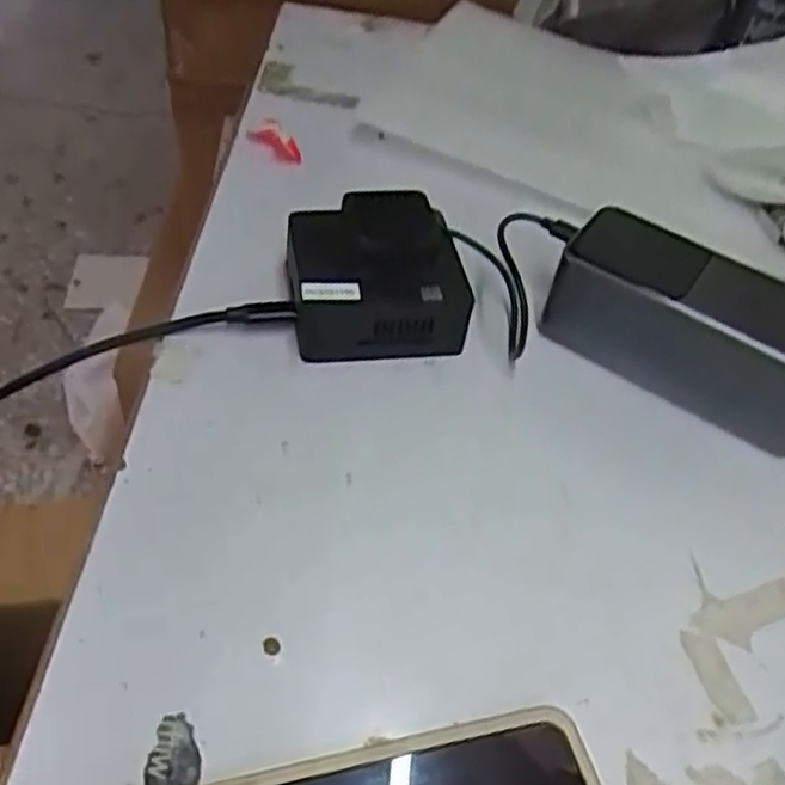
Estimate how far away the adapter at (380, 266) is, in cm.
40.9
